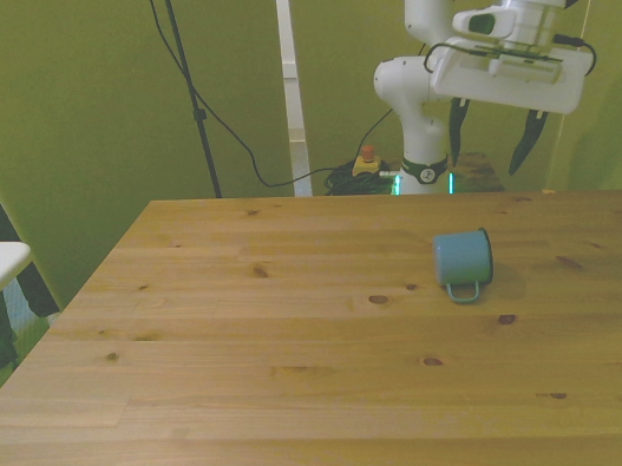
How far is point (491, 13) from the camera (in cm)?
57.2
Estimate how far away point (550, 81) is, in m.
0.613
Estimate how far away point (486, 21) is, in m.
0.570
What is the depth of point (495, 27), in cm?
57.1
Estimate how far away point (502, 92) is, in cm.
62.2
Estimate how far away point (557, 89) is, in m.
0.616
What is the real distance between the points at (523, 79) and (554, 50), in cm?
5.0
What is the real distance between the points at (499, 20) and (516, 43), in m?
0.034
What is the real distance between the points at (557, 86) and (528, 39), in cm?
8.5
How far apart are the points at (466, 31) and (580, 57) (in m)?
0.154
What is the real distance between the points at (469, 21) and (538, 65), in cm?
11.3
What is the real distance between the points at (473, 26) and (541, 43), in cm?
8.5
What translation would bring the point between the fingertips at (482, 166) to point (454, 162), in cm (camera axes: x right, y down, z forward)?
-4.3, -0.5, -1.2
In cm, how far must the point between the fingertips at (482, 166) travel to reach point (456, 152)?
5.0
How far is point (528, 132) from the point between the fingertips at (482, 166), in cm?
7.9
